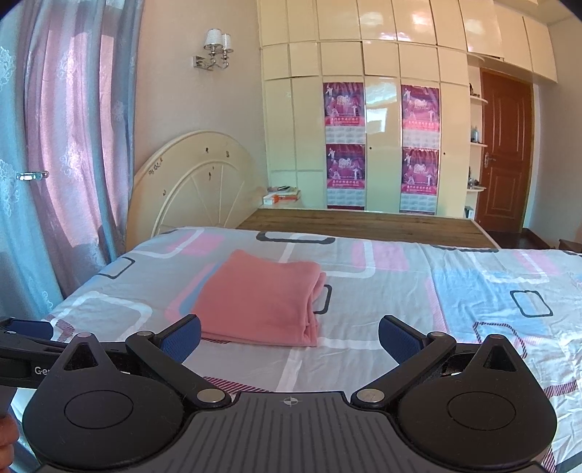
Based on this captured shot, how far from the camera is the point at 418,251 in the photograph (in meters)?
0.748

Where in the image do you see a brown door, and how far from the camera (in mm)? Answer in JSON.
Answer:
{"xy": [504, 153], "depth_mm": 2419}

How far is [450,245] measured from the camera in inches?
62.57

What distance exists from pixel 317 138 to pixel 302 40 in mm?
1049

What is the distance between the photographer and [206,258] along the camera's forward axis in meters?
0.766

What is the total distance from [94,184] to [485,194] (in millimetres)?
3689

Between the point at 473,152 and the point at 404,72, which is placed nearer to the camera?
the point at 404,72

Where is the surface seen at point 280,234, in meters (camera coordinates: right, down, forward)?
(-0.037, -0.053, 0.909)

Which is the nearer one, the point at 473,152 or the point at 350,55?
the point at 350,55

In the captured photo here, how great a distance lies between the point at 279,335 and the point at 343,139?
2.418 metres

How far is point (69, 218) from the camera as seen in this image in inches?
27.97

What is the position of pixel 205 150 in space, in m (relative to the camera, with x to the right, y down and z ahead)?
(-0.528, -0.617, 1.538)

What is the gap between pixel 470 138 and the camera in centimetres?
214.1

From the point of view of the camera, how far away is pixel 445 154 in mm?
2279

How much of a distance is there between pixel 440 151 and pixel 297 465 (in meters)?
2.879

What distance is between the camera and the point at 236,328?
1.575 feet

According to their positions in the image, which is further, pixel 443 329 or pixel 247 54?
pixel 247 54

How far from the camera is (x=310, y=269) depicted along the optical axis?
2.036ft
